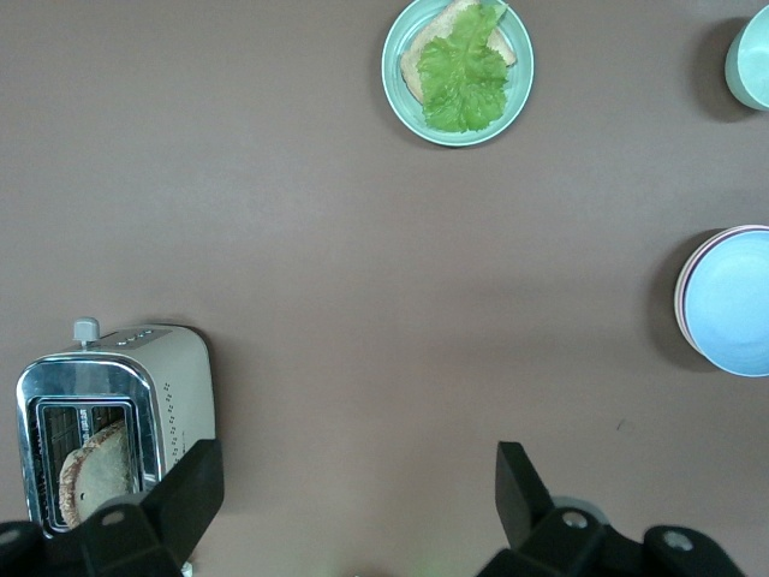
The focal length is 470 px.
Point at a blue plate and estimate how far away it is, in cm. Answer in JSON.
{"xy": [734, 303], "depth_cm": 64.6}
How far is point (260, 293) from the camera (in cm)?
65.8
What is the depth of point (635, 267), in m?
0.659
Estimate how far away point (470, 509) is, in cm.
70.4
